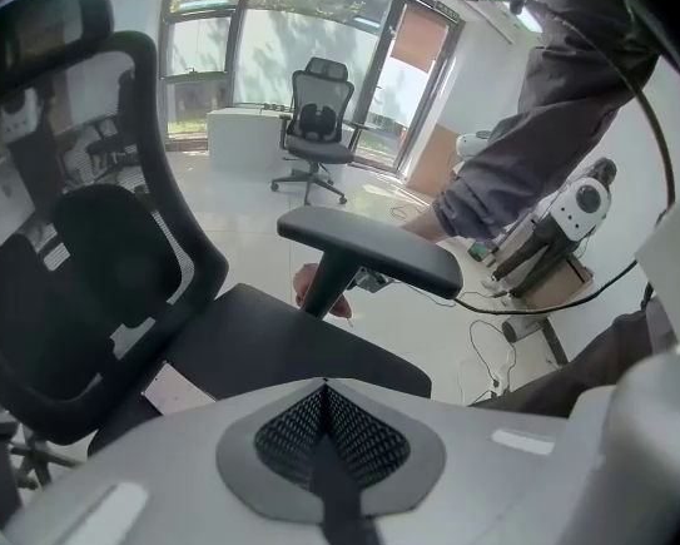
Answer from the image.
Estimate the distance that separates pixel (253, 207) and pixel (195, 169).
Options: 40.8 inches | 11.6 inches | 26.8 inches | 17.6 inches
40.8 inches
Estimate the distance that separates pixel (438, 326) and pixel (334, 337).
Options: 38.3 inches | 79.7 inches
38.3 inches
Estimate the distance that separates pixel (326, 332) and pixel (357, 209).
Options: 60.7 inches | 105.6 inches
60.7 inches
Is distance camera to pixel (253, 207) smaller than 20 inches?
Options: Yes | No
No
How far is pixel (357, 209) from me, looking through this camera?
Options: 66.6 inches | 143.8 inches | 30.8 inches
66.6 inches
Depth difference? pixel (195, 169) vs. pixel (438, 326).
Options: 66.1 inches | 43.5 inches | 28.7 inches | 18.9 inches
18.9 inches
